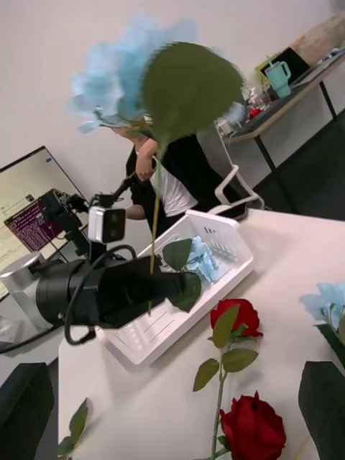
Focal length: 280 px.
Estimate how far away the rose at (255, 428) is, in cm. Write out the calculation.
Real size ≈ 7.0 cm
Endpoints: (226, 437), (282, 421)
Size in pixels = √((282 - 226)² + (437 - 421)²) = 58 px
Distance = focal length × real size / size in pixels = 280 × 7.0 / 58 = 33.8 cm
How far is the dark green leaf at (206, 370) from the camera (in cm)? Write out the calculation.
Real size ≈ 5.1 cm
Endpoints: (193, 385), (216, 360)
Size in pixels = √((216 - 193)² + (385 - 360)²) = 34 px
Distance = focal length × real size / size in pixels = 280 × 5.1 / 34 = 42.0 cm
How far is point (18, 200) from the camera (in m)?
1.835
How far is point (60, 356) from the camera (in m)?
0.835
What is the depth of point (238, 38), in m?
2.447
